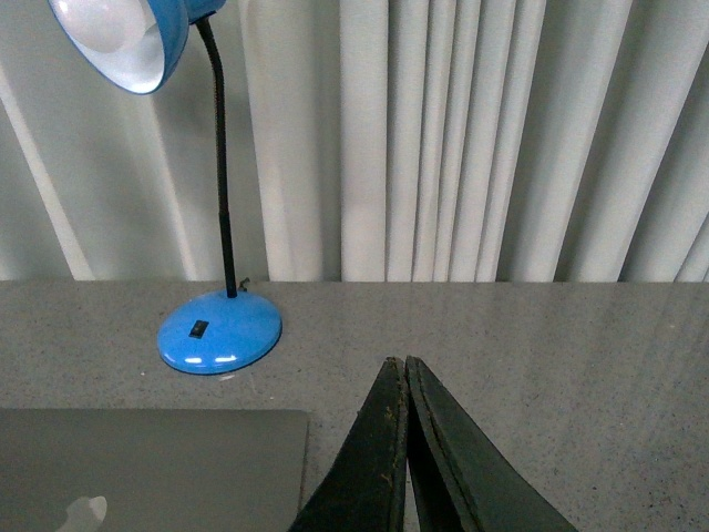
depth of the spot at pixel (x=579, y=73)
0.465 m
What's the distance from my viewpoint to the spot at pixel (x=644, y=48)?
0.469 m
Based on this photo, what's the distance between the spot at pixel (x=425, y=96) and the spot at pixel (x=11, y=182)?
0.530 m
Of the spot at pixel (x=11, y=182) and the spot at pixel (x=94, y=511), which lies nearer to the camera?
the spot at pixel (x=94, y=511)
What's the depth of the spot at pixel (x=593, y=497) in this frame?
0.341 m
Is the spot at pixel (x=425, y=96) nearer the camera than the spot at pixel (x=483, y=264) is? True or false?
true
